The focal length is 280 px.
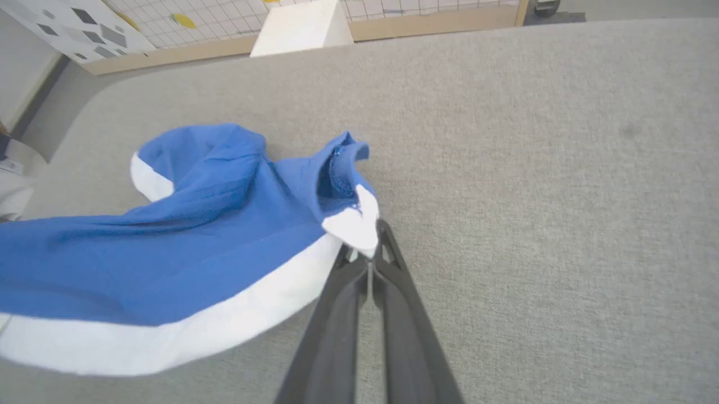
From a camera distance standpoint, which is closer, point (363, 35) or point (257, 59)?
point (257, 59)

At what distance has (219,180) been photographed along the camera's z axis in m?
0.215

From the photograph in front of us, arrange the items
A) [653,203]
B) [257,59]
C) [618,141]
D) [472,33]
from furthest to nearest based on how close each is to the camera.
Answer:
1. [257,59]
2. [472,33]
3. [618,141]
4. [653,203]

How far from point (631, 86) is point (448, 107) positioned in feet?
0.472

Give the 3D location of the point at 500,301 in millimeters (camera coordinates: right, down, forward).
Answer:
(93, 66, 181)

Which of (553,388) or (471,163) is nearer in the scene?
(553,388)

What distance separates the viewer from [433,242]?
20.5 centimetres

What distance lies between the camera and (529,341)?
0.169 metres

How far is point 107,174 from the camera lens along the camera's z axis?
1.160ft

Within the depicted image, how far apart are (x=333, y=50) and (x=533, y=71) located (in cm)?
21.6

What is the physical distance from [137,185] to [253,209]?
0.192 metres

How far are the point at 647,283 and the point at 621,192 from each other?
61 mm

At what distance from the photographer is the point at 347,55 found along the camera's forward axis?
12.59 inches

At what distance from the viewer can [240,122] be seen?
1.034 feet

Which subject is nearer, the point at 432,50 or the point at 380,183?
the point at 380,183

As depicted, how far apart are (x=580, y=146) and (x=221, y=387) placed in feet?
1.094

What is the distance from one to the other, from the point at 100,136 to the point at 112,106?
67 millimetres

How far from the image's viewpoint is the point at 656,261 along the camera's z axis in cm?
16.5

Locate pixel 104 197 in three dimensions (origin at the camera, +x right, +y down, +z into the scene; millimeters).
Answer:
(-316, -4, 336)

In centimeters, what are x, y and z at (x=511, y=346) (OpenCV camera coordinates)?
(9.5, 9.1, 17.1)

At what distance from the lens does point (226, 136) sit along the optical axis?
23.1 cm

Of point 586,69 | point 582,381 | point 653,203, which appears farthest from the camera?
point 586,69

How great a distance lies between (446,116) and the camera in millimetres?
246
